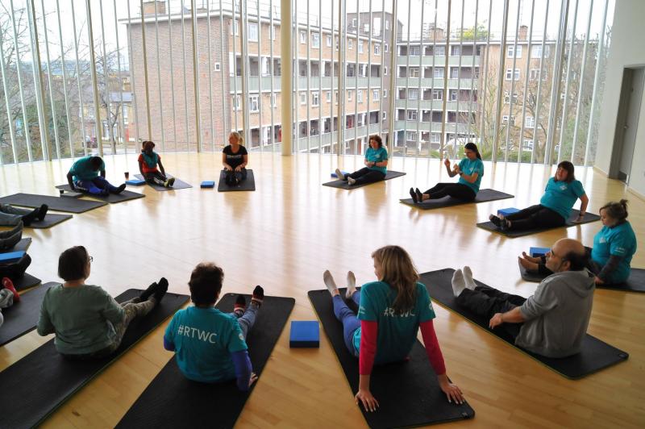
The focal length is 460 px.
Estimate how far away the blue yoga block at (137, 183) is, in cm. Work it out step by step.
Edges: (125, 181), (146, 183)
Physical span ~ 32.6 cm
Span in pixels = sqrt((146 - 125)**2 + (183 - 181)**2) = 21 px
Distance = focal length * physical span / span in pixels = 460 * 32.6 / 21 = 714.1 cm
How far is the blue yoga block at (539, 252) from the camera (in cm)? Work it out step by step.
Edges: (529, 250), (549, 250)
Physical span ~ 18.8 cm
Span in pixels = 549 - 529 = 20 px
Distance = focal length * physical span / span in pixels = 460 * 18.8 / 20 = 432.4 cm
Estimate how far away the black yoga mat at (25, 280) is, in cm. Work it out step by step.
Edges: (16, 288), (36, 277)
Physical span ~ 18.3 cm
Span in pixels = sqrt((36 - 16)**2 + (288 - 277)**2) = 23 px
Distance = focal length * physical span / span in pixels = 460 * 18.3 / 23 = 366.0 cm
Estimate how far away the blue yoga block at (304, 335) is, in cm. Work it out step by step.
Edges: (289, 334), (320, 334)
Physical span ~ 19.2 cm
Span in pixels = 320 - 289 = 31 px
Distance = focal length * physical span / span in pixels = 460 * 19.2 / 31 = 284.9 cm
